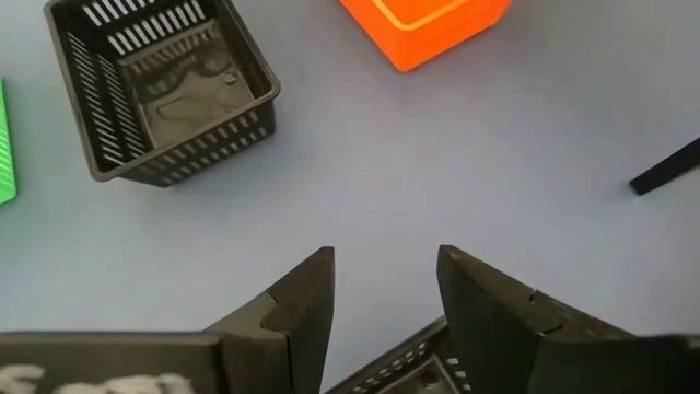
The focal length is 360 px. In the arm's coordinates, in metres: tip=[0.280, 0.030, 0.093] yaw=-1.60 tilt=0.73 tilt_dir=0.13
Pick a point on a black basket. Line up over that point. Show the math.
Black basket: at (173, 85)
Where the gripper would land: (393, 291)
Offset right in the image ≈ -0.154 m
Offset up in the image ≈ 0.148 m
Image right, in the arm's axes = (cos(yaw), sin(yaw)) = (cos(-1.60), sin(-1.60)) = (-0.029, -1.000)
Image up, in the arm's axes = (-sin(yaw), cos(yaw)) = (1.000, -0.029)
Move = offset right × image right + offset up × image up = -0.154 × (-0.029, -1.000) + 0.148 × (1.000, -0.029) = (0.152, 0.150) m
Goal = tip + move = (0.280, 0.030) + (0.152, 0.150) = (0.432, 0.180) m
Distance to move = √(0.152² + 0.150²) = 0.214 m
Lined up already (within 0.02 m)? 0.214 ≥ 0.02, so no
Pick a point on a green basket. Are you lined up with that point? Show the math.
Green basket: at (8, 186)
Where the gripper would land: (393, 291)
Offset right in the image ≈ -0.242 m
Offset up in the image ≈ 0.065 m
Image right, in the arm's axes = (cos(yaw), sin(yaw)) = (cos(-1.60), sin(-1.60)) = (-0.029, -1.000)
Image up, in the arm's axes = (-sin(yaw), cos(yaw)) = (1.000, -0.029)
Move = offset right × image right + offset up × image up = -0.242 × (-0.029, -1.000) + 0.065 × (1.000, -0.029) = (0.072, 0.240) m
Goal = tip + move = (0.280, 0.030) + (0.072, 0.240) = (0.352, 0.270) m
Distance to move = √(0.072² + 0.240²) = 0.251 m
Lined up (within 0.02 m)? 0.251 ≥ 0.02, so no
